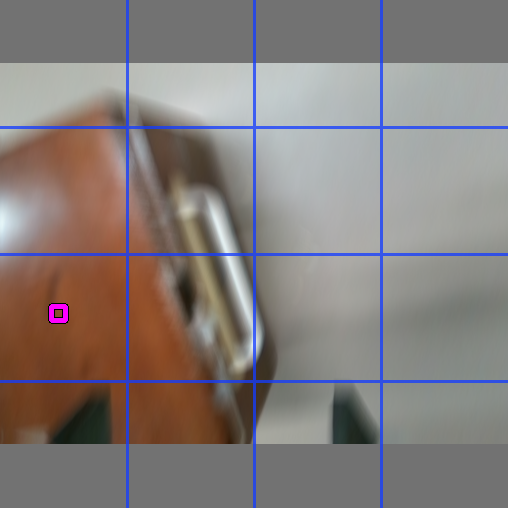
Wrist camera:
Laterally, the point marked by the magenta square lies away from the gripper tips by six inches left.
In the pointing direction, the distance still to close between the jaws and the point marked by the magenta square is seven inches.
